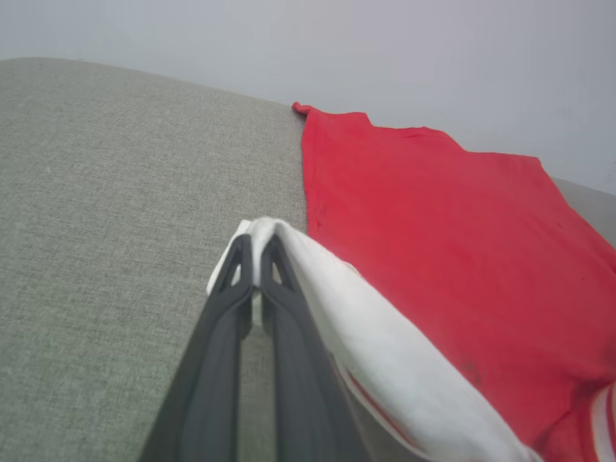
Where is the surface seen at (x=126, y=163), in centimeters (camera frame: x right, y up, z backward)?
(-14.2, 5.3, -22.9)

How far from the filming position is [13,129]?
0.730ft

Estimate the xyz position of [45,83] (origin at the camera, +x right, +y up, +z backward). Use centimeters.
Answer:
(-27.8, 15.7, -29.2)

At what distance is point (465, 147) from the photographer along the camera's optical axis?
681 millimetres

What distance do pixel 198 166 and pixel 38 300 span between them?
14.9 centimetres

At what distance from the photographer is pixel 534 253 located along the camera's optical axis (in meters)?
0.31

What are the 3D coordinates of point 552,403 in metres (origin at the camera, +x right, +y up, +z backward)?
(0.148, -0.104, -0.205)

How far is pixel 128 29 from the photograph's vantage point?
48.6cm

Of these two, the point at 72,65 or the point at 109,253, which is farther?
the point at 72,65

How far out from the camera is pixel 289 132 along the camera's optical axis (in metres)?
0.34

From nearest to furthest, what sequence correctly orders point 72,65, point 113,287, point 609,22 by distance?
point 113,287 → point 72,65 → point 609,22

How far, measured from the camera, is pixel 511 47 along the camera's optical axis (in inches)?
21.80

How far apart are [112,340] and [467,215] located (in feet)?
1.02

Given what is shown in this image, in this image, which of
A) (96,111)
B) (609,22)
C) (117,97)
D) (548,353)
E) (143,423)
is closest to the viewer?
(143,423)

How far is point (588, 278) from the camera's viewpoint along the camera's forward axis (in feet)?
0.99

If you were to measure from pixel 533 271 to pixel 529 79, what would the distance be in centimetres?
47.9

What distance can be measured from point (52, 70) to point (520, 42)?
70.4 cm

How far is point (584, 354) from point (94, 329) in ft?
1.03

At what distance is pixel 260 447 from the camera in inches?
5.58

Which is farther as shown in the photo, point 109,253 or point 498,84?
point 498,84

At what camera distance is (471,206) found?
0.33 metres

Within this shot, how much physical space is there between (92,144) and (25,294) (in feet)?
0.47

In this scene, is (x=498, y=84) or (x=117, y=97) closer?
(x=117, y=97)
